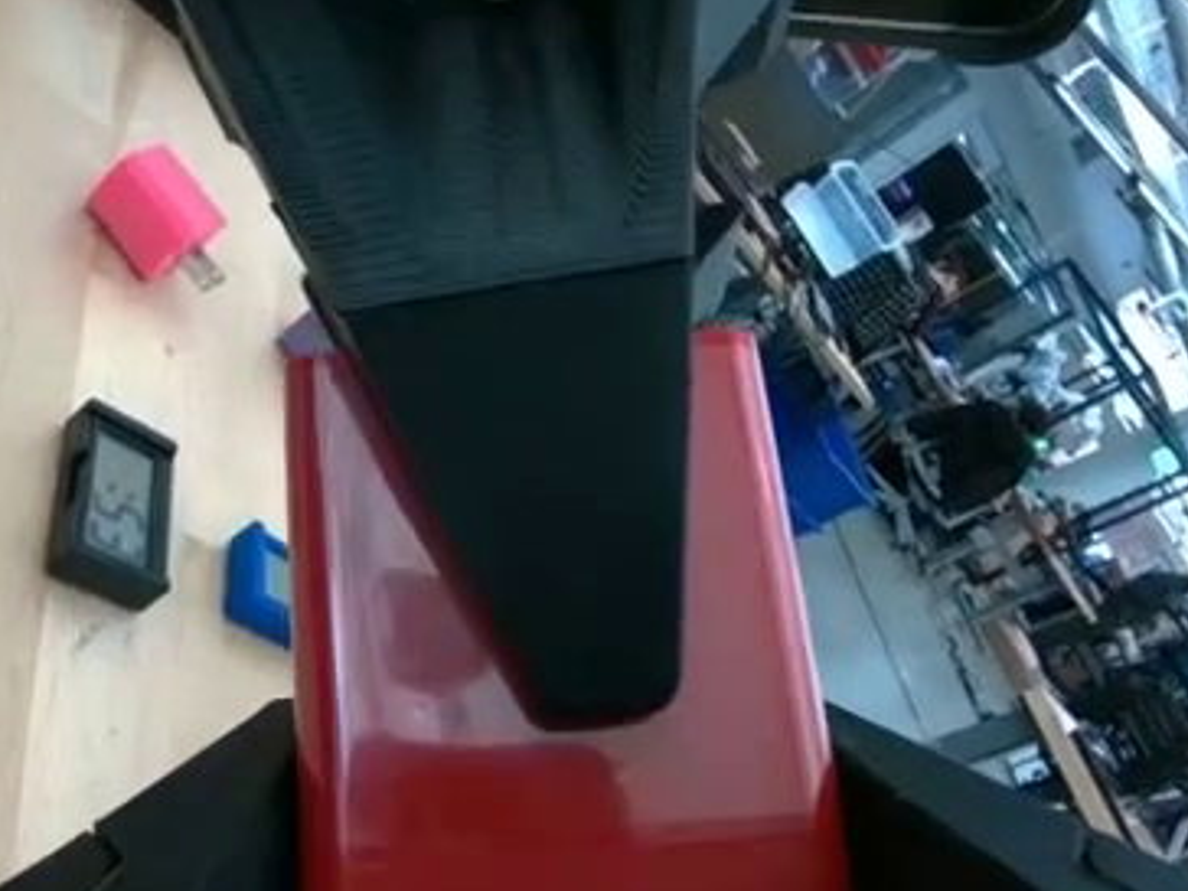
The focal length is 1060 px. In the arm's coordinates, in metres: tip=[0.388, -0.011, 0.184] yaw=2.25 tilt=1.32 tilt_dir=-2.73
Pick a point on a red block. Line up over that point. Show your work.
Red block: at (523, 850)
Going straight down, the gripper lands at: (549, 734)
Gap right in the image ≈ -0.013 m
Gap up in the image ≈ -0.022 m
Image right, in the arm's axes = (cos(yaw), sin(yaw)) = (cos(2.25), sin(2.25)) = (-0.628, 0.778)
Image up, in the arm's axes = (-sin(yaw), cos(yaw)) = (-0.778, -0.628)
Move = gap right × image right + gap up × image up = -0.013 × (-0.628, 0.778) + (-0.022) × (-0.778, -0.628) = (0.025, 0.004) m
New position = tip + move = (0.388, -0.011) + (0.025, 0.004) = (0.413, -0.007) m
Length of the move = √(0.025² + 0.004²) = 0.025 m
Lined up already (within 0.02 m)? 0.025 ≥ 0.02, so no
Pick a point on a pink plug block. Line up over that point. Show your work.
Pink plug block: at (155, 210)
Going straight down, the gripper lands at: (549, 734)
Gap right in the image ≈ -0.028 m
Gap up in the image ≈ 0.312 m
Image right, in the arm's axes = (cos(yaw), sin(yaw)) = (cos(2.25), sin(2.25)) = (-0.628, 0.778)
Image up, in the arm's axes = (-sin(yaw), cos(yaw)) = (-0.778, -0.628)
Move = gap right × image right + gap up × image up = -0.028 × (-0.628, 0.778) + 0.312 × (-0.778, -0.628) = (-0.225, -0.218) m
New position = tip + move = (0.388, -0.011) + (-0.225, -0.218) = (0.163, -0.229) m
Length of the move = √((-0.225)² + (-0.218)²) = 0.313 m
Lined up already (within 0.02 m)? 0.313 ≥ 0.02, so no
